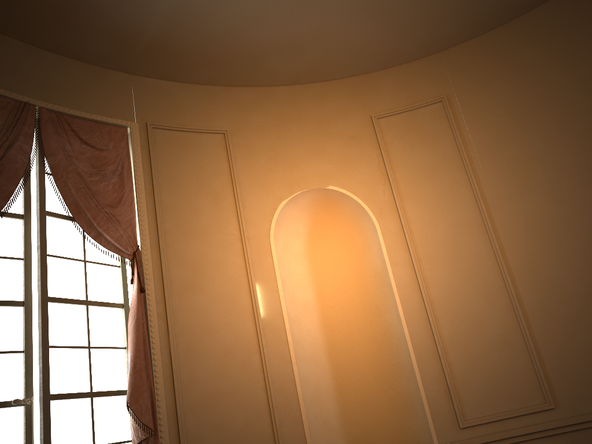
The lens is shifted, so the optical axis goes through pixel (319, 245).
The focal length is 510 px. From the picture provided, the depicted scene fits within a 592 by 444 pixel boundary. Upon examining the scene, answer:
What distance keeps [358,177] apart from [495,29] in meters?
1.89

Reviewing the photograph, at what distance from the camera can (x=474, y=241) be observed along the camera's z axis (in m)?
4.28

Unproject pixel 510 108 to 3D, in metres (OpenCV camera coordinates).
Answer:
(1.67, -1.20, 4.50)

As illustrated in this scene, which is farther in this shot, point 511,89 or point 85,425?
point 511,89

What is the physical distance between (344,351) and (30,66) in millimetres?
3318

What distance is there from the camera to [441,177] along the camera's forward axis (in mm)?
4511

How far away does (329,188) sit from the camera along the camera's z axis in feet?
14.9

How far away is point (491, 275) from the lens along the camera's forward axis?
417 centimetres

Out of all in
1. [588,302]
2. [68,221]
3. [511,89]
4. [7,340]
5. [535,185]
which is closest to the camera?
[7,340]

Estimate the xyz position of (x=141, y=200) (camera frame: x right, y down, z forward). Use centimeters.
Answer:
(-136, -35, 391)

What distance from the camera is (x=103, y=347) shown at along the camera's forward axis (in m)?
3.51

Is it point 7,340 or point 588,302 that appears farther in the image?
point 588,302

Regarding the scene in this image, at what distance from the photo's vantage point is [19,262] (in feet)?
11.1

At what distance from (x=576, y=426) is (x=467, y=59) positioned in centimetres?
326

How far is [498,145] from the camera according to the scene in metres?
4.46

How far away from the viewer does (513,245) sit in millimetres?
4187

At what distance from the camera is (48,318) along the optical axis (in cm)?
325

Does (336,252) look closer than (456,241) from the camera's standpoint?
No

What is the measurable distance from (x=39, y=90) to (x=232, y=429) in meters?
2.81

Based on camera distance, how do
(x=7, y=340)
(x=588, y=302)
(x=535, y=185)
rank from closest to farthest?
1. (x=7, y=340)
2. (x=588, y=302)
3. (x=535, y=185)

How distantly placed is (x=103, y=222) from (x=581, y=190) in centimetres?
366

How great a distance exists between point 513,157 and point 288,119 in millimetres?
2026

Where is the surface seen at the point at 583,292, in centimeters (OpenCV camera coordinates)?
(202, 36, 392)
